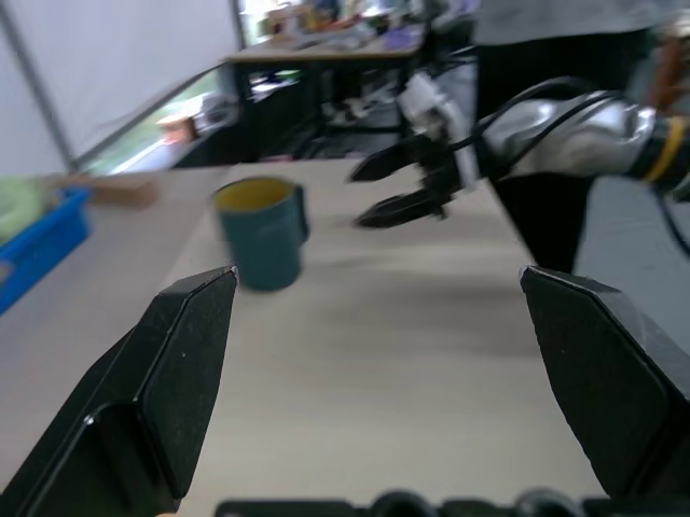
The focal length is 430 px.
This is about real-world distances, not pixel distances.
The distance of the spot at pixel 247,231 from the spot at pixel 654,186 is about 35.6 cm.
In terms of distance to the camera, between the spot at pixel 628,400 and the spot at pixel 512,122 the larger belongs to the spot at pixel 512,122.
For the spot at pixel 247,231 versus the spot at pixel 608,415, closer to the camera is the spot at pixel 608,415.
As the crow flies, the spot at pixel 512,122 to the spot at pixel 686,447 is 34.8 cm.
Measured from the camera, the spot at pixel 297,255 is 40.8 cm away.
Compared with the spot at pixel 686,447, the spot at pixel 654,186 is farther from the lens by 30.4 cm.
